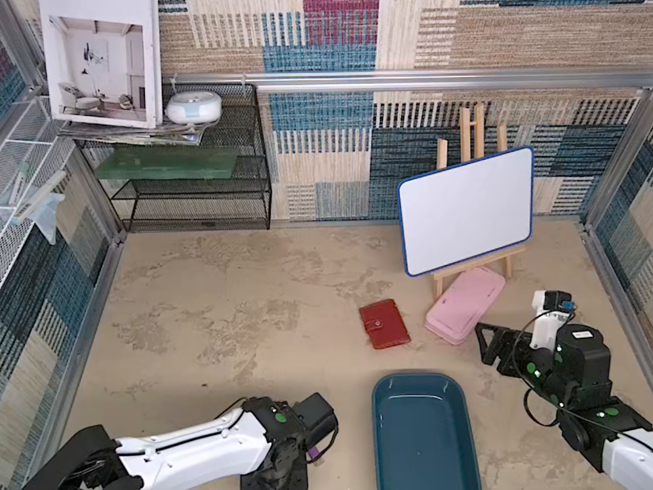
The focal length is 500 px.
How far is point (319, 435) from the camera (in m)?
0.707
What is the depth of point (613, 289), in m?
1.146
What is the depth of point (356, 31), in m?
0.901
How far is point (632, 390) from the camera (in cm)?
95.5
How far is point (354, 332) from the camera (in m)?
1.035
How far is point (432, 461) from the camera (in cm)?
85.8
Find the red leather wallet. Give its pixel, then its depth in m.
(387, 326), 1.031 m
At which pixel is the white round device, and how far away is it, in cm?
(183, 107), 87.9 cm
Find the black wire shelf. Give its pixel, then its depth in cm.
(240, 203), 121.6 cm
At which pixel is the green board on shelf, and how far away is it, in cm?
(121, 162), 101.8 cm
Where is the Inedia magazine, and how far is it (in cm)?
(104, 65), 81.0 cm
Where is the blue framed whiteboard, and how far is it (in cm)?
(474, 210), 95.7 cm
